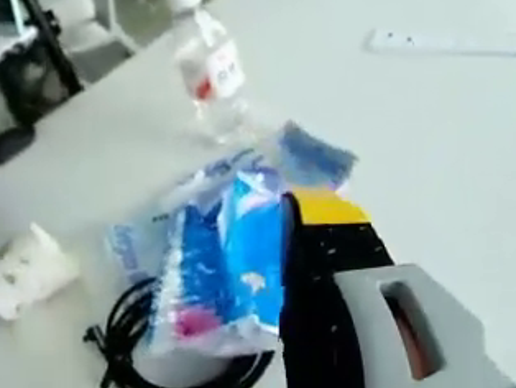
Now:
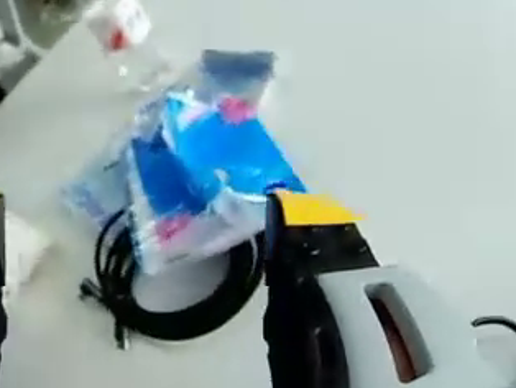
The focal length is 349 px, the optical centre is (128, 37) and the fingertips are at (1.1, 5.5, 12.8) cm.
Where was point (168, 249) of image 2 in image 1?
[179, 342]
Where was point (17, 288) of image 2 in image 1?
[30, 304]
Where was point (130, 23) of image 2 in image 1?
[221, 76]
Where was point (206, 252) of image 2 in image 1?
[216, 354]
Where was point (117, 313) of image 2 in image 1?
[111, 367]
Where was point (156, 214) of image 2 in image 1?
[183, 295]
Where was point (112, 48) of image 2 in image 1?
[197, 96]
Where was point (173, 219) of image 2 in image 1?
[196, 308]
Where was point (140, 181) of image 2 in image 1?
[180, 253]
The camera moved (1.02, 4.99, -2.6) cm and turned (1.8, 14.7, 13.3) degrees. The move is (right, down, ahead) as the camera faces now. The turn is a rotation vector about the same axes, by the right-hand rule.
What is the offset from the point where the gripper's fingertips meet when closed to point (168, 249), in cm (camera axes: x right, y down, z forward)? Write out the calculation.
Match in image 1: (179, 342)
Lens distortion: too large to triangulate
Depth by eye ≈ 16.2 cm
Right of the camera ≈ 2.1 cm
Down from the camera ≈ 11.4 cm
Offset = (right, down, depth) − fingertips = (2.1, 11.4, 16.2) − (1.1, 5.5, 12.8) = (1.0, 5.9, 3.4) cm
Would closing now pinch that exact spot? no
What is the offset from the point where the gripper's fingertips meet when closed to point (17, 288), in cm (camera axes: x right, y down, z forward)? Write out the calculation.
Match in image 1: (30, 304)
Lens distortion: too large to triangulate
Depth by eye ≈ 22.6 cm
Right of the camera ≈ -9.4 cm
Down from the camera ≈ 21.2 cm
Offset = (right, down, depth) − fingertips = (-9.4, 21.2, 22.6) − (1.1, 5.5, 12.8) = (-10.5, 15.7, 9.8) cm
Would closing now pinch that exact spot? no
